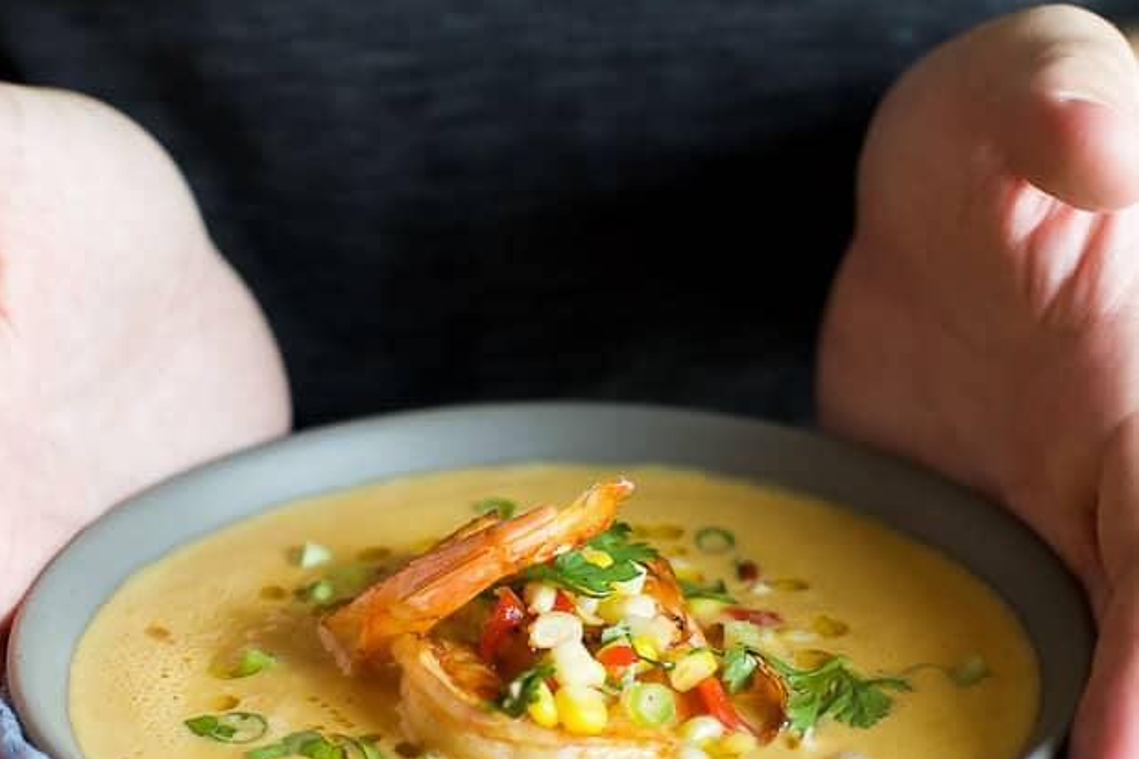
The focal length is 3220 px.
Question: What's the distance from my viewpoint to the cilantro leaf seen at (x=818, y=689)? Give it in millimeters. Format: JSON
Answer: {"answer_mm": 619}

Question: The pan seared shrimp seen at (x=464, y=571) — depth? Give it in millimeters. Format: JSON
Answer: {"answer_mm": 625}

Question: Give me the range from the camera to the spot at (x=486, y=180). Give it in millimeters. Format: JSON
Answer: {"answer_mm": 768}

